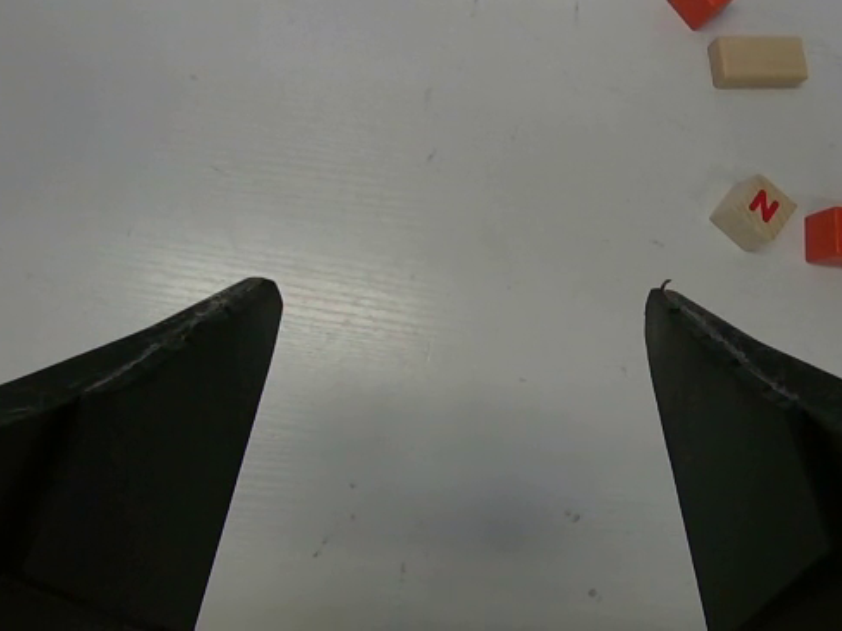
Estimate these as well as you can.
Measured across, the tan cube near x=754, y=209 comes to 36 mm.
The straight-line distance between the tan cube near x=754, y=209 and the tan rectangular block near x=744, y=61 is 100 mm.
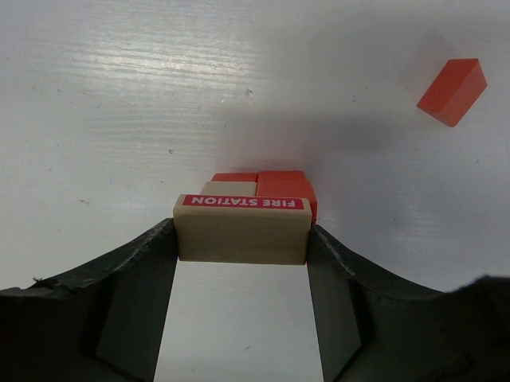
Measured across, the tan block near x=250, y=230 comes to 30 mm.
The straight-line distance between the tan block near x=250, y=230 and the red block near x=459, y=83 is 129 mm.
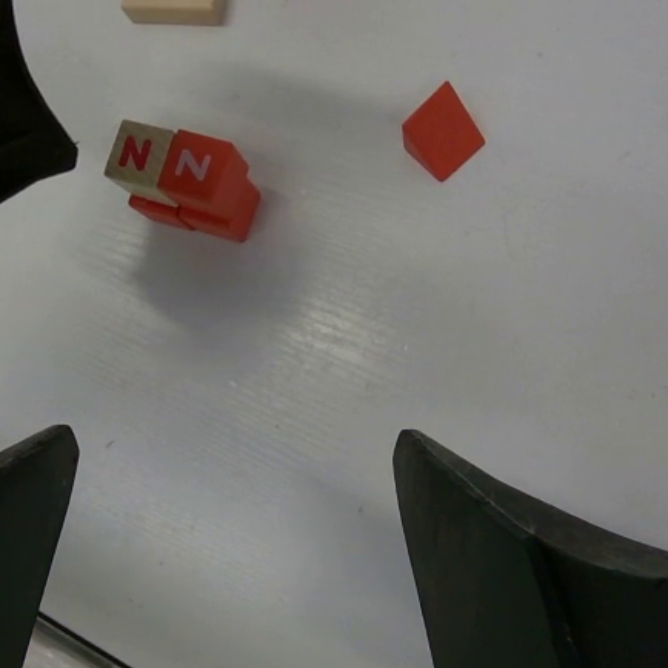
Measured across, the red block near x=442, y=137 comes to 36 mm.
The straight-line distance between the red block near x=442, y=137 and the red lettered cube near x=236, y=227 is 111 mm.
